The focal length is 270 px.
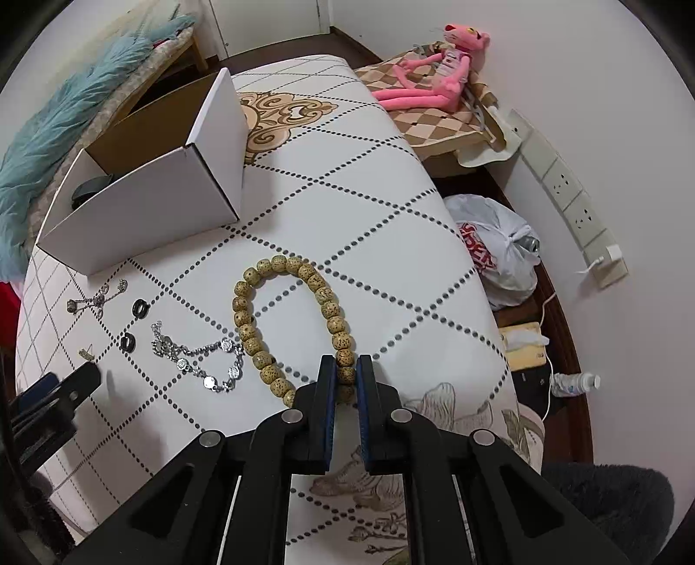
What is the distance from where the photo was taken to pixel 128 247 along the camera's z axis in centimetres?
15.1

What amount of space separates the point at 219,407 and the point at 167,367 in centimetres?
4.5

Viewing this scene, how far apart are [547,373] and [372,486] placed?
0.601 m

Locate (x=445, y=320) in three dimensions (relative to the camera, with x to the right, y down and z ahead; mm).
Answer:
(52, 13, 133)

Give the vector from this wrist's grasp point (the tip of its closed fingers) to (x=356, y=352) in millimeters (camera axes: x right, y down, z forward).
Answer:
(5, -8, 2)

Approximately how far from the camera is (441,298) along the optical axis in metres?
0.138

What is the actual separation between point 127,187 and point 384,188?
0.162 m

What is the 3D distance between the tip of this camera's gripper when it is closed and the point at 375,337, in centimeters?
2.1

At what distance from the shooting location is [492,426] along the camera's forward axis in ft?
0.364

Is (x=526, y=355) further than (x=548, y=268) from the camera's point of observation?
No

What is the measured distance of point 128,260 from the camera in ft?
0.537

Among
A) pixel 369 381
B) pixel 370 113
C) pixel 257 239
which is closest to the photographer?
pixel 369 381

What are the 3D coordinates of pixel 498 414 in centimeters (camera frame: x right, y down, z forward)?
(7.9, 6.2, 11.3)

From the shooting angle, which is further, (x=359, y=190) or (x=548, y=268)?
(x=548, y=268)

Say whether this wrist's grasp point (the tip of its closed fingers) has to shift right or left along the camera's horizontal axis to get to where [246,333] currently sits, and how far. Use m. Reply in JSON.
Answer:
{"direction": "left", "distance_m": 0.053}

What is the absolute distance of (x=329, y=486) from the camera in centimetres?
10.8

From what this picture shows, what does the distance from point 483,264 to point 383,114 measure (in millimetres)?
344

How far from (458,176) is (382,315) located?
707mm

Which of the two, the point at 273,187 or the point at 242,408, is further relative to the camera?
the point at 273,187

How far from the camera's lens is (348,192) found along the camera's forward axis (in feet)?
0.548

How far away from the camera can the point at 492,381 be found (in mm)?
120

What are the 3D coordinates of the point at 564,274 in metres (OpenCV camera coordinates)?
(0.493, -0.047, 0.455)

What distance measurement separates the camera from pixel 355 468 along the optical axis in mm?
111

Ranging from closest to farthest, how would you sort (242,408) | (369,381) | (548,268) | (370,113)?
(369,381) → (242,408) → (370,113) → (548,268)

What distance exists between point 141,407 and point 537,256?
647 mm

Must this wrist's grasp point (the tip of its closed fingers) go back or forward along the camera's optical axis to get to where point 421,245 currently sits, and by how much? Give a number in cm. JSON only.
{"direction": "forward", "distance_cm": 2.0}

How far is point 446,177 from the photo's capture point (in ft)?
2.198
